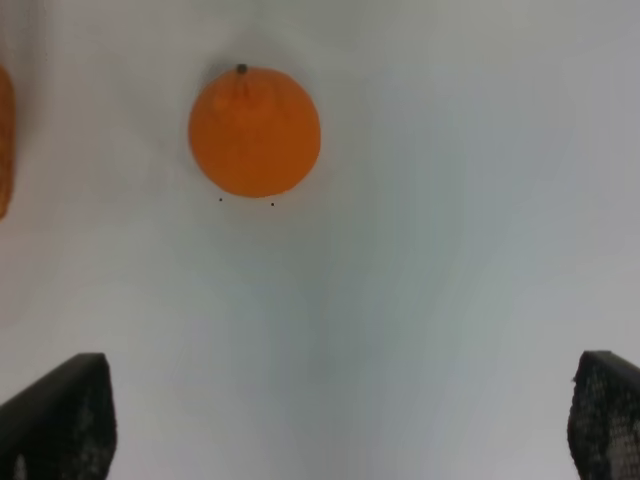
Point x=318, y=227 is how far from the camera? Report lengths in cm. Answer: 40.8 cm.
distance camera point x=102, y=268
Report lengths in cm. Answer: 41.4 cm.
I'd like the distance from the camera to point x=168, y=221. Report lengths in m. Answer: 0.416 m.
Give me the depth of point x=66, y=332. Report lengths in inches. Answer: 16.1 in.
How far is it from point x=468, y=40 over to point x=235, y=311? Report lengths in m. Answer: 0.247 m.
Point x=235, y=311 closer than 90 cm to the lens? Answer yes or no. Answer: Yes.
